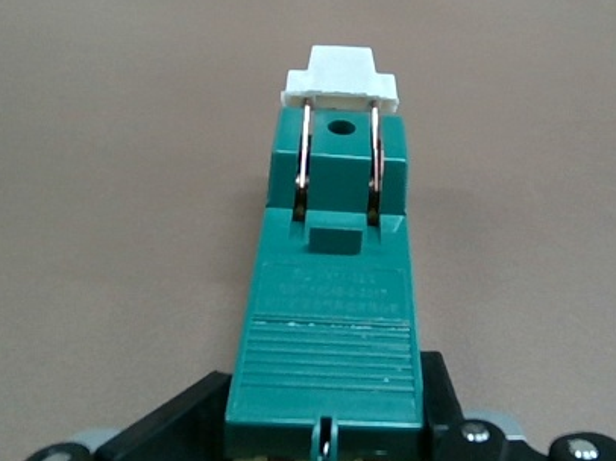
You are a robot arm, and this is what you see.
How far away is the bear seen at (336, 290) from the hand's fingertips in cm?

Not in frame.

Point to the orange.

Not in view.

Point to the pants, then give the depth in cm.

No pants in this image.

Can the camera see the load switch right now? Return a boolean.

True

